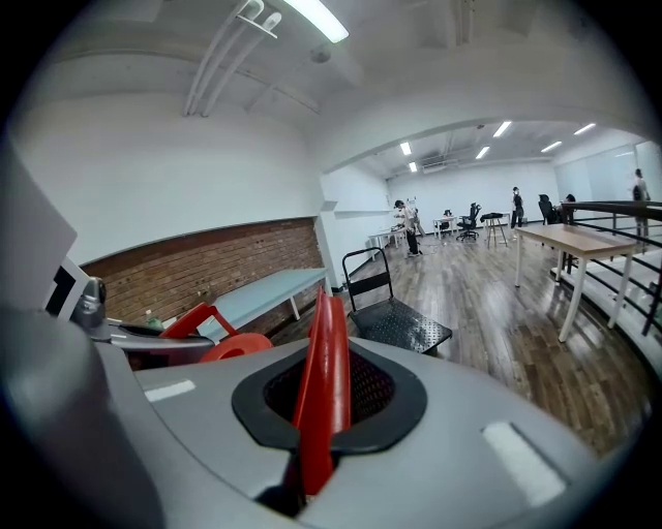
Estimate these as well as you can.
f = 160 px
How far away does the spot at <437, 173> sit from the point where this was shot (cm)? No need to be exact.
~501 cm
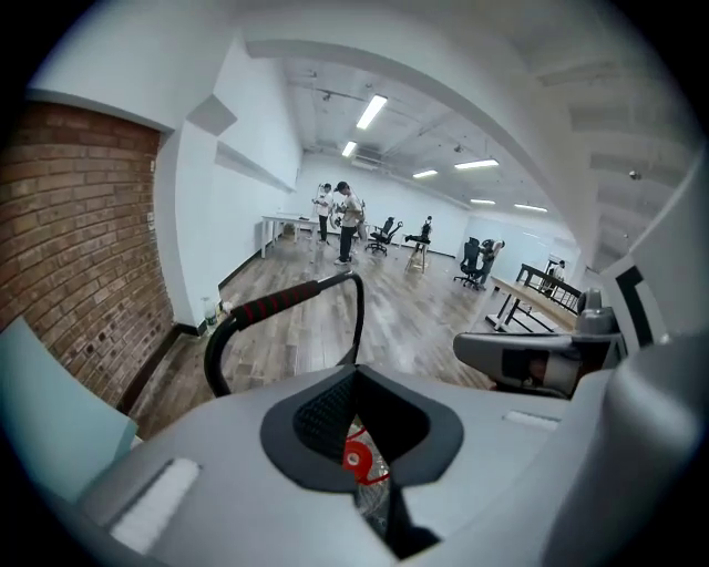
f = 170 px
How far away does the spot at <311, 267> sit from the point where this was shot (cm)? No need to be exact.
~268 cm
